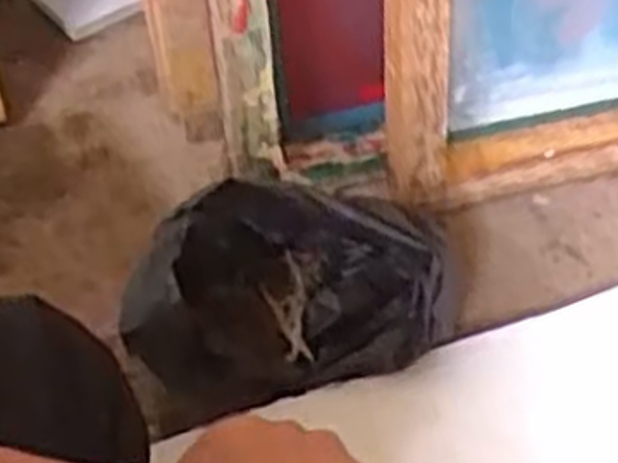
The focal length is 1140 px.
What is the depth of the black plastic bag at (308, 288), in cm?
74.1
